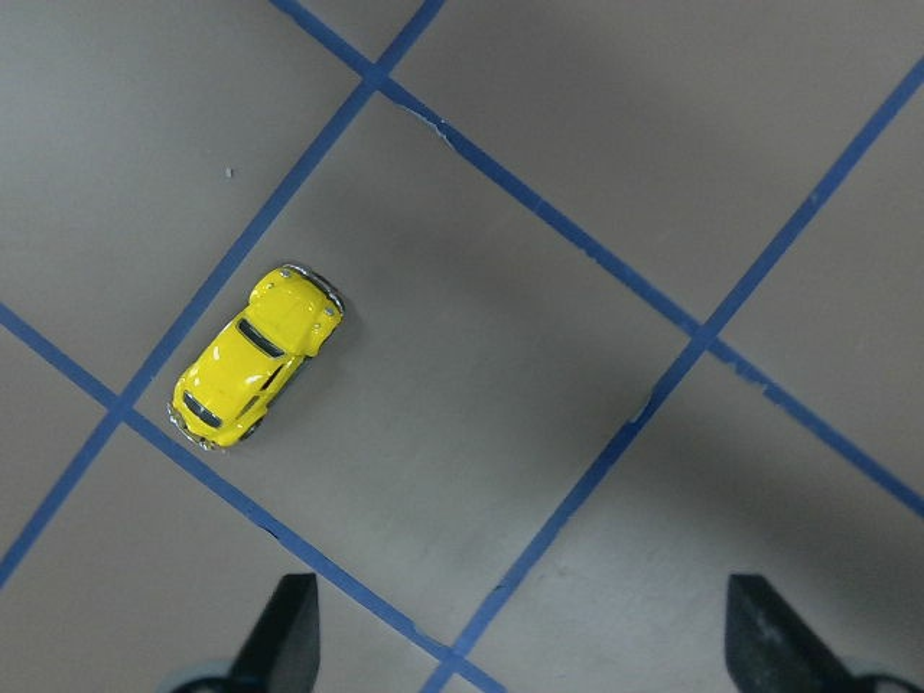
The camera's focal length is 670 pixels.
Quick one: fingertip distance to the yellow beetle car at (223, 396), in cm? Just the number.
23.5
